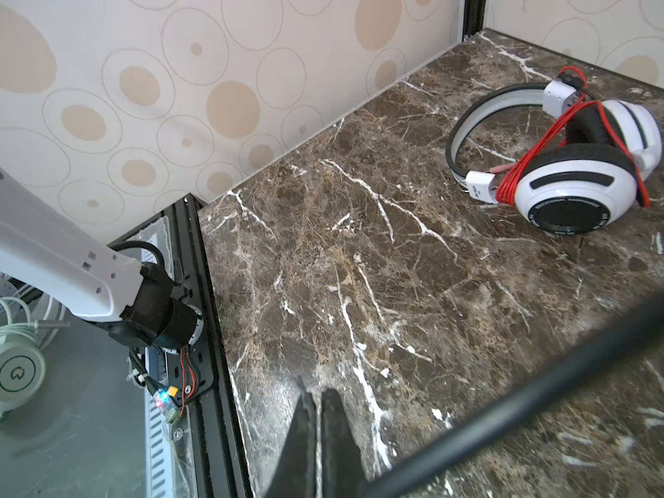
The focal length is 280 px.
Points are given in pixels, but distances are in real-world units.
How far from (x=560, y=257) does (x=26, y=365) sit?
2.609ft

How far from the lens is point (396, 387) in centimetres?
31.8

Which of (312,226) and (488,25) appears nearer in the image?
(312,226)

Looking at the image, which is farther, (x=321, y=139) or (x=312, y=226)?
(x=321, y=139)

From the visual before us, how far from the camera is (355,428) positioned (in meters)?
0.309

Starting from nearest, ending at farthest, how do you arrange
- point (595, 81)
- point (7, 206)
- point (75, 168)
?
point (7, 206) → point (595, 81) → point (75, 168)

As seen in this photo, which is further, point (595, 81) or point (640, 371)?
point (595, 81)

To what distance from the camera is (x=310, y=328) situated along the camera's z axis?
0.380 metres

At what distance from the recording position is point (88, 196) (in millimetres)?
528

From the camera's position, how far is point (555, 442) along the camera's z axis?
0.262m

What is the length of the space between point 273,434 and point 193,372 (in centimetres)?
14.2

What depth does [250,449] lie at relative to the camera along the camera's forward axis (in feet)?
1.079

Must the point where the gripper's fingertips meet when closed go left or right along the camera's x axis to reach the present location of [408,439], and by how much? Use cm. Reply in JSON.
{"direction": "right", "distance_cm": 8.3}

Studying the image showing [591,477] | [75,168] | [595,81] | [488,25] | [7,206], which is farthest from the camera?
[488,25]

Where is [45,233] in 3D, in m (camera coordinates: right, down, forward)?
(-0.253, -0.013, 0.234)

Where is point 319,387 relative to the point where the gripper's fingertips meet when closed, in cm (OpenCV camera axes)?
(-1.0, 10.8, 24.6)

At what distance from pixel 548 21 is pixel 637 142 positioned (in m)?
0.378

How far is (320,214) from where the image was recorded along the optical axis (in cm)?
47.4

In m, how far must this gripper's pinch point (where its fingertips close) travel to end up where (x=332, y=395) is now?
0.262

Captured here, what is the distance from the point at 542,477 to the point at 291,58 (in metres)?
0.651

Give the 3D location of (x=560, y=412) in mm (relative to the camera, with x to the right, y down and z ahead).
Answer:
(212, 142, 271)

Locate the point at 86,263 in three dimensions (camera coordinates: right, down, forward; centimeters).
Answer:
(-24.9, 1.4, 27.2)

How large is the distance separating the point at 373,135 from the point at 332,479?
21.17 inches

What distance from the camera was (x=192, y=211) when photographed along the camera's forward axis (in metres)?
0.581

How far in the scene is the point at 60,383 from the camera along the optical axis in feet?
1.488

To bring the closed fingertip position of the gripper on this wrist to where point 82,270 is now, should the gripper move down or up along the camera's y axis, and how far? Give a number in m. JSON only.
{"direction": "up", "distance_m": 0.030}

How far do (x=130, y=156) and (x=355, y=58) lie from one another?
48.7cm
